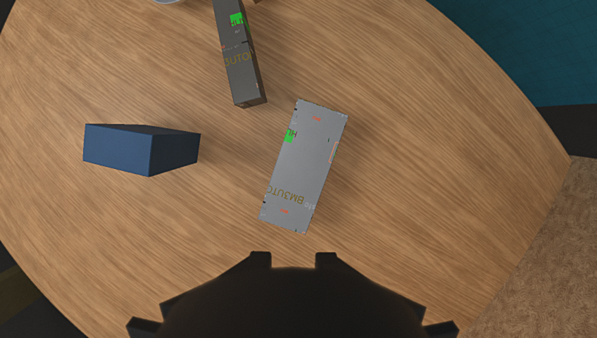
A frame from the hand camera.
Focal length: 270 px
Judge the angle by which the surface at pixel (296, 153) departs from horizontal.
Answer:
0°
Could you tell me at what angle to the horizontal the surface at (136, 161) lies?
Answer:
0°
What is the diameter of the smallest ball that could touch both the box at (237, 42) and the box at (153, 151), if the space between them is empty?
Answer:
6.2 cm
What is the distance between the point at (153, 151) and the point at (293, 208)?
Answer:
15.3 cm
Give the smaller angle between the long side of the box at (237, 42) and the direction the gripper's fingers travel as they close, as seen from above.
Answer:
75°
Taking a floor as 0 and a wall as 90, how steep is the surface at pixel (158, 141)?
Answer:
90°
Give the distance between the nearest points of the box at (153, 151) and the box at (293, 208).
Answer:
9.7 cm
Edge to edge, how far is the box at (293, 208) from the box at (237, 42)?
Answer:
3.5 cm
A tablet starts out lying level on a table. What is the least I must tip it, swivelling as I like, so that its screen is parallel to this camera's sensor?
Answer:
7°
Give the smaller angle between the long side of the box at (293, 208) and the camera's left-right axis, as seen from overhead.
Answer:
71°
